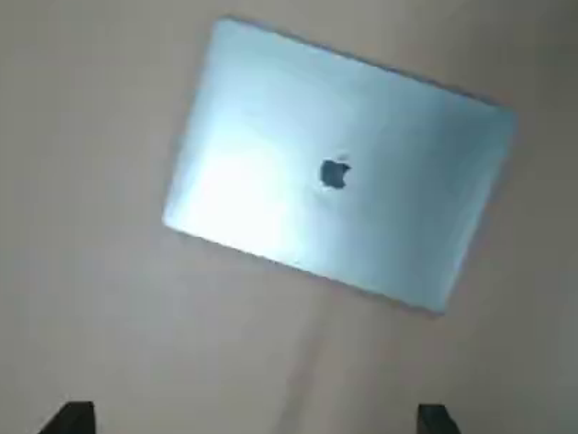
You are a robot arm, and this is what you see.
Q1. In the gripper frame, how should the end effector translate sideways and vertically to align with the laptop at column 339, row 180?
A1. 0.052 m to the right; 0.052 m up

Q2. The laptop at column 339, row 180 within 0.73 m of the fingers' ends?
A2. Yep

